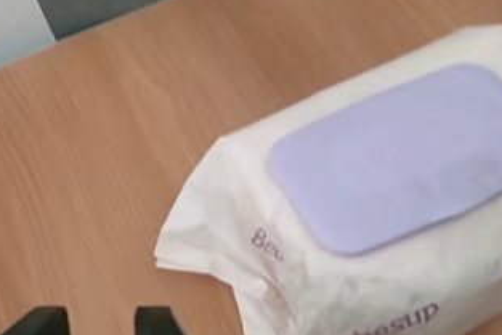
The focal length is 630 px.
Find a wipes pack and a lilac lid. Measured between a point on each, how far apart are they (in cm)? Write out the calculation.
Wipes pack: pixel (443, 186), depth ≈ 24.5 cm
Lilac lid: pixel (422, 151), depth ≈ 25.6 cm
Gap across the image ≈ 1.5 cm
Depth gap = 25.6 - 24.5 = 1.1 cm
Straight-line distance = √(gap across the image² + depth gap²) = √(1.5² + 1.1²) = 1.9 cm
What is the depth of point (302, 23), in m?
0.410
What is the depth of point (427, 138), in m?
0.260
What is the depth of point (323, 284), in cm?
24.3
